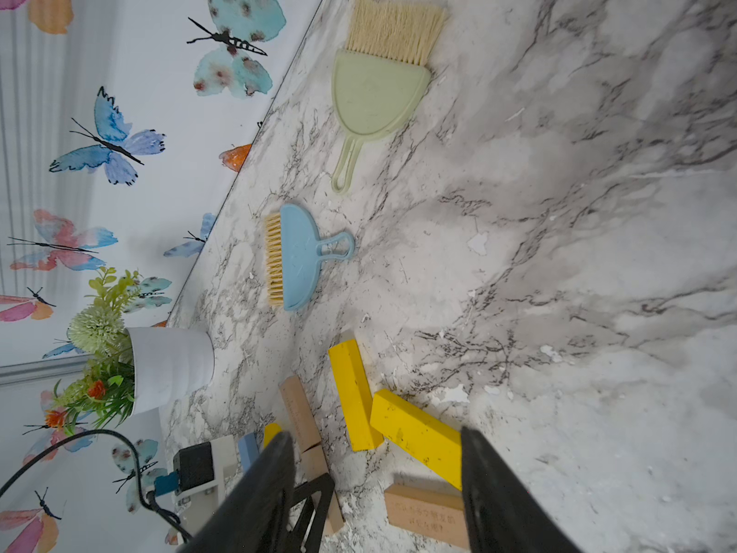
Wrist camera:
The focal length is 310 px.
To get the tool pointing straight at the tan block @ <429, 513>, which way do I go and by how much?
right 4.5 centimetres / down 17.1 centimetres
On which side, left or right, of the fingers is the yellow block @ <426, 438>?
right
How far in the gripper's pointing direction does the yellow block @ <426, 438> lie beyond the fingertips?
9.8 centimetres
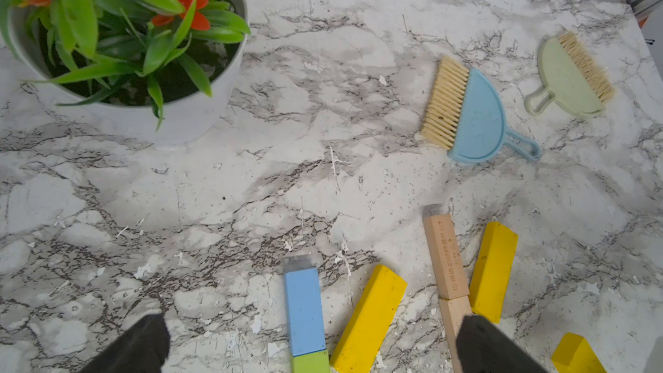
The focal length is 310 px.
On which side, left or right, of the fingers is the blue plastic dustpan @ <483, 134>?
right
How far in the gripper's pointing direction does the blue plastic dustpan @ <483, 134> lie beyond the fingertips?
27.5 centimetres
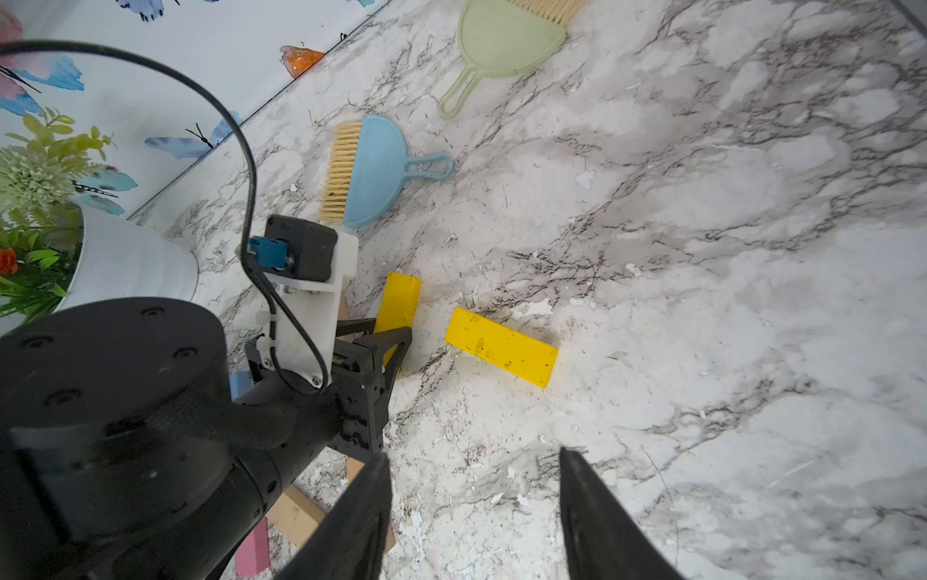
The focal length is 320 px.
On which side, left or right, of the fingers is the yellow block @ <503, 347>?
right
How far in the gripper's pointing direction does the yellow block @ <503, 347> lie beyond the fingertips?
14.8 centimetres
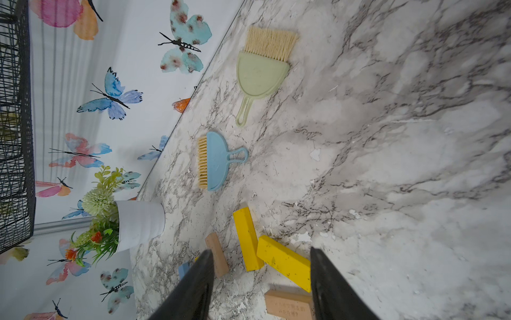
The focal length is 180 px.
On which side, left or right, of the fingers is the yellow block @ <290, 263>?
right
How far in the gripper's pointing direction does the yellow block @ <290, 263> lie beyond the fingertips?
9.7 centimetres
